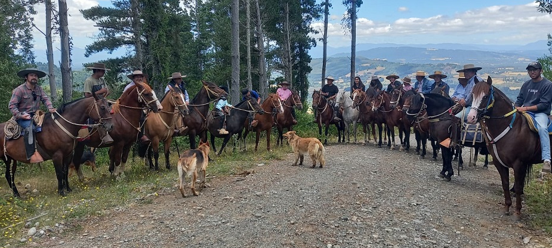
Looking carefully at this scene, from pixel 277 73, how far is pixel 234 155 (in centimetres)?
2027

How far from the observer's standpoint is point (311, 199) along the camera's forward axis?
7.37 meters

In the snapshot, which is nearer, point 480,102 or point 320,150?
point 480,102

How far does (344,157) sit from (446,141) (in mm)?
3573

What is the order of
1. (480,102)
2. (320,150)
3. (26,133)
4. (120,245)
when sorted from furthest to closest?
(320,150)
(26,133)
(480,102)
(120,245)

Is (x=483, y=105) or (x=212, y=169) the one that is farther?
(x=212, y=169)

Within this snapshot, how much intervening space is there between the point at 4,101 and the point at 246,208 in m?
12.7

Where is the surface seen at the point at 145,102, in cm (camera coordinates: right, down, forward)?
(-345, -56, 936)

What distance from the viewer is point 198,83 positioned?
28432 mm

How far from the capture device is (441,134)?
9789 mm

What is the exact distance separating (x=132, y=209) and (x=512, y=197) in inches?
330

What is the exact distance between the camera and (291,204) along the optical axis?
23.3 feet

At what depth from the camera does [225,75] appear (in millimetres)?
24196

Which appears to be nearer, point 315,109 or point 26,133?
point 26,133

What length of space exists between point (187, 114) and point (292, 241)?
6100 mm

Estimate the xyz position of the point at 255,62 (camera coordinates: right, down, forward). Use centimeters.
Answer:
(-160, -483, 2792)

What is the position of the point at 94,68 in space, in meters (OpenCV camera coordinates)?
(-5.11, -1.56, 9.99)

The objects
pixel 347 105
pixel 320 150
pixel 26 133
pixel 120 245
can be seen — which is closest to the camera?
pixel 120 245

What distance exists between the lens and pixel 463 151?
14497 millimetres

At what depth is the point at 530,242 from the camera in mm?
5727

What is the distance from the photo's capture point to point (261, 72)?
23.2m

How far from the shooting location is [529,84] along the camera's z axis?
7151 millimetres

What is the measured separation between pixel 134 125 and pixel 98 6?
21598mm
